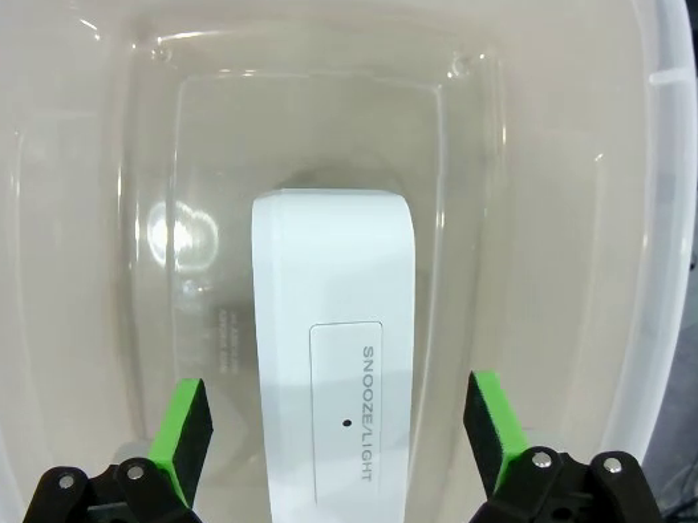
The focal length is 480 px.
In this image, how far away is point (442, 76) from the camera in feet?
0.652

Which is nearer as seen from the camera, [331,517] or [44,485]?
[44,485]

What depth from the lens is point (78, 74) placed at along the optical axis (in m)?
0.155

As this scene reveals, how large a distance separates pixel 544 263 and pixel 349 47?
120 millimetres

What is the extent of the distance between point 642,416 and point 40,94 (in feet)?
0.718

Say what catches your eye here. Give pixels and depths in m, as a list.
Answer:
- bare clock (333,374): 0.114 m

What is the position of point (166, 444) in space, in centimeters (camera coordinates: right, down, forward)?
(-4.3, 4.4, 10.4)

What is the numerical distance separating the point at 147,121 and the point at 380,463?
0.538 feet

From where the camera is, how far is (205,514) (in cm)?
23.3

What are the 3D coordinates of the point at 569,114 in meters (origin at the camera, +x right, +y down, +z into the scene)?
(0.080, -0.052, 0.156)

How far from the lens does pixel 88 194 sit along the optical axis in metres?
0.175

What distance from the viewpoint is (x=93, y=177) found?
17.8 centimetres

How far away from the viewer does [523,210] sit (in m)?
0.198

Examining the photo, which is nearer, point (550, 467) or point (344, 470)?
point (550, 467)

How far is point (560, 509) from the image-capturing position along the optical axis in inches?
3.45

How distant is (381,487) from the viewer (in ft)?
0.406

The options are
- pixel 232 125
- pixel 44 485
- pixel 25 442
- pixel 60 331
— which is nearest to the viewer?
pixel 44 485

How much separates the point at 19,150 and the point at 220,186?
0.292 ft
